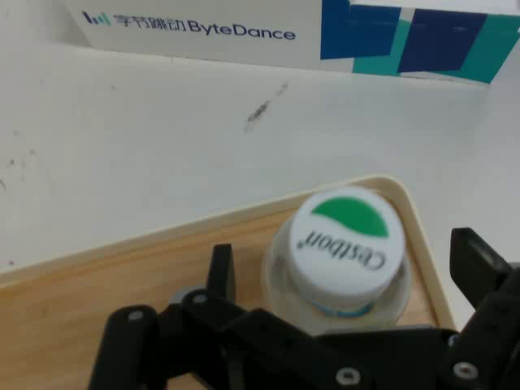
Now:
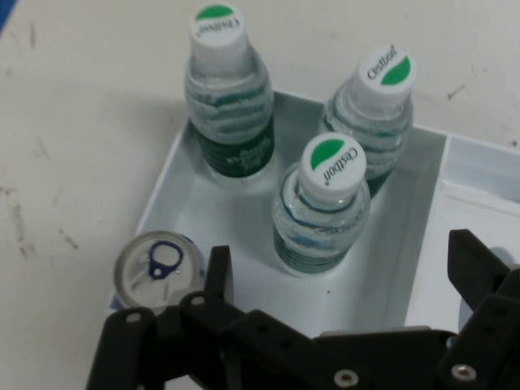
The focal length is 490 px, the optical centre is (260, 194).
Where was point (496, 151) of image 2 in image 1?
out of view
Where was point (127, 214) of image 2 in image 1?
out of view
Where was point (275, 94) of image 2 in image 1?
out of view
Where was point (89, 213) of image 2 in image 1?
out of view
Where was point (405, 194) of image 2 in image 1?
out of view
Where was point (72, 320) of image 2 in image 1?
[32, 58]
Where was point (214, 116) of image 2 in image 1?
out of view
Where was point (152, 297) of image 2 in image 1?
out of view
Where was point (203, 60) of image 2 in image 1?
out of view
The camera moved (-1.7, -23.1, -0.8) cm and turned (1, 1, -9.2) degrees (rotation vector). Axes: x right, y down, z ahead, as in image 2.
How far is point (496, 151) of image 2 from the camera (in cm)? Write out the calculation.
Same point in image 1: out of view, so can't triangulate
Estimated depth ≈ 36.5 cm
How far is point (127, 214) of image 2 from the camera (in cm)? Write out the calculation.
Same point in image 1: out of view, so can't triangulate
Estimated depth ≈ 43.3 cm
